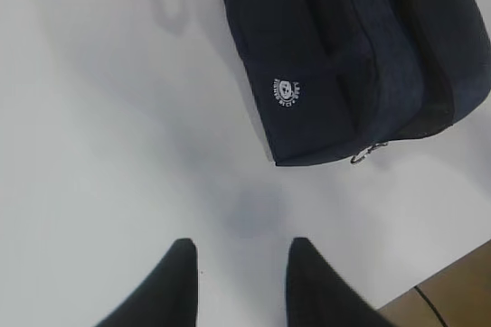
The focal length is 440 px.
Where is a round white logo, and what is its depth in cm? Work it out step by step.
Position in the image: (286, 91)
Endpoints: (286, 80), (286, 107)
Size in the image = 107 - 80 = 27 px
True size ~ 2.5 cm
Distance from the camera = focal length * true size / size in the image = 440 * 2.5 / 27 = 40.7 cm
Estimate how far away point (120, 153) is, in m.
0.431
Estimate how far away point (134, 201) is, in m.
0.427
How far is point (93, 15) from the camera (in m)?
0.448
